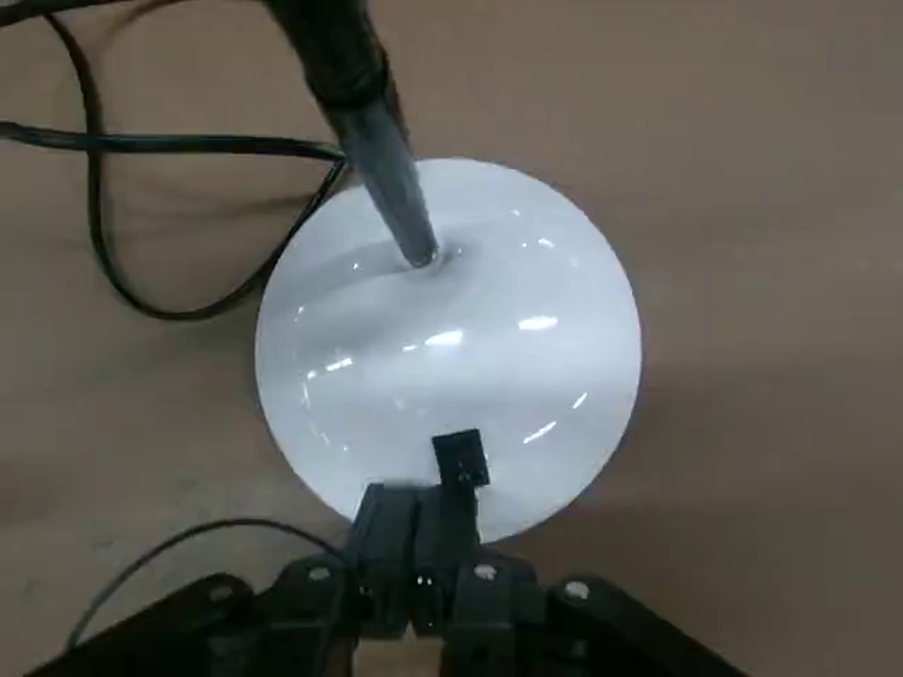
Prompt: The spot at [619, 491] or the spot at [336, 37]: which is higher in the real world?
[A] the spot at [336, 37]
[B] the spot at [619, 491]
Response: A

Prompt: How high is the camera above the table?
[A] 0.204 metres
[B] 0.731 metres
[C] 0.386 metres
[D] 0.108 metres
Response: A

